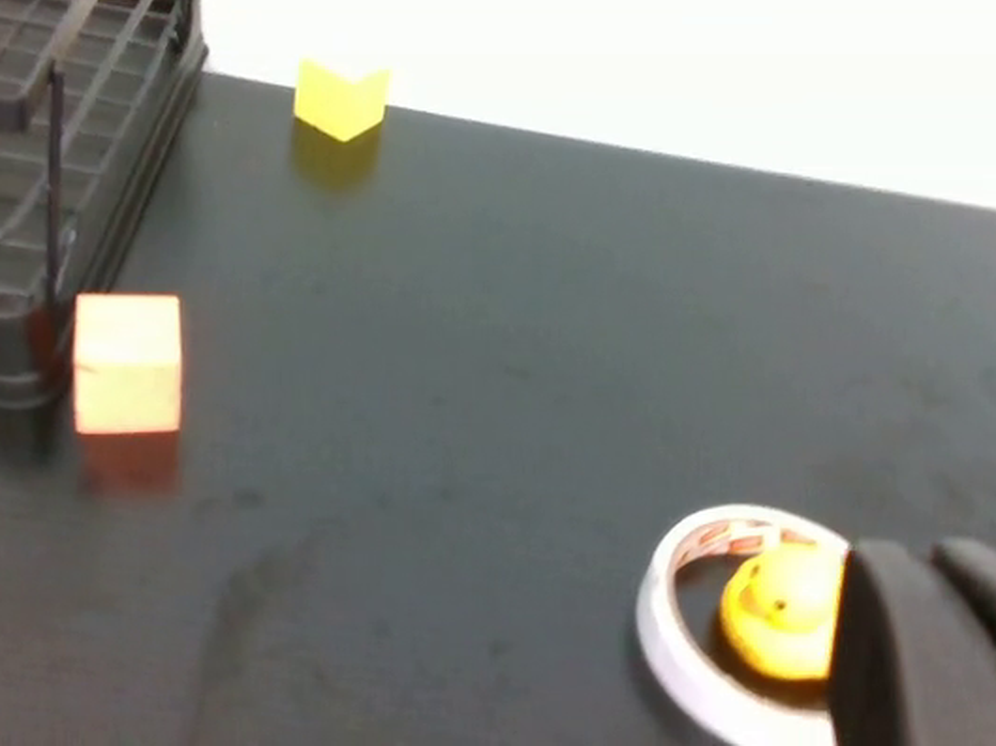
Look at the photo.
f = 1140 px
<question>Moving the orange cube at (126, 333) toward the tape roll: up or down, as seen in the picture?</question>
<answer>down</answer>
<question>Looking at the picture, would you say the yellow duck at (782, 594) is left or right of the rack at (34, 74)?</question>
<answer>right</answer>
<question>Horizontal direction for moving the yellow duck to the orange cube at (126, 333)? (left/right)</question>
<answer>left</answer>
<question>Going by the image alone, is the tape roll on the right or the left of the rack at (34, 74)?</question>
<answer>right</answer>
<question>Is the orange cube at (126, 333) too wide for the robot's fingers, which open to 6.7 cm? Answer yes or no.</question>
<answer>no</answer>
